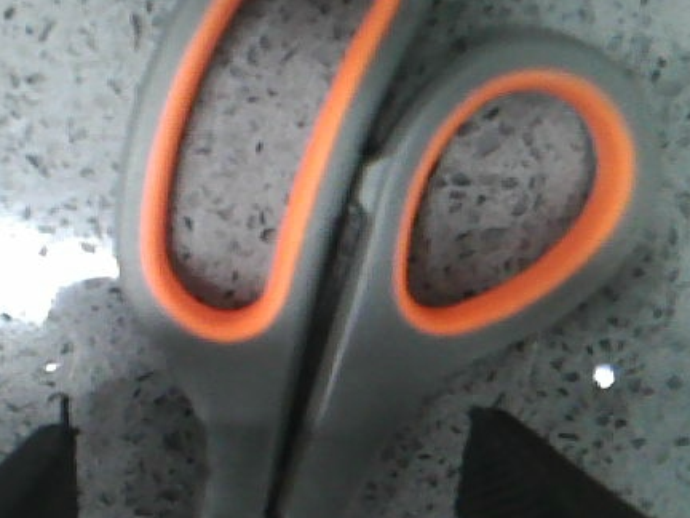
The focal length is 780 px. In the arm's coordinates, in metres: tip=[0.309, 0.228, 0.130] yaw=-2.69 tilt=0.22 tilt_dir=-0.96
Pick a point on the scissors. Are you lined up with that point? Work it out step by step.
Scissors: at (297, 427)
Where the gripper would land: (279, 460)
Error right in the image ≈ 0.003 m
Error up in the image ≈ 0.004 m
Image right, in the arm's axes = (cos(yaw), sin(yaw)) = (cos(-2.69), sin(-2.69)) = (-0.900, -0.436)
Image up, in the arm's axes = (-sin(yaw), cos(yaw)) = (0.436, -0.900)
Move = error right × image right + error up × image up = 0.003 × (-0.900, -0.436) + 0.004 × (0.436, -0.900) = (-0.001, -0.005) m
Goal = tip + move = (0.309, 0.228) + (-0.001, -0.005) = (0.308, 0.223) m
Distance to move = √((-0.001)² + (-0.005)²) = 0.005 m
Lined up (within 0.02 m)? 0.005 < 0.02, so yes
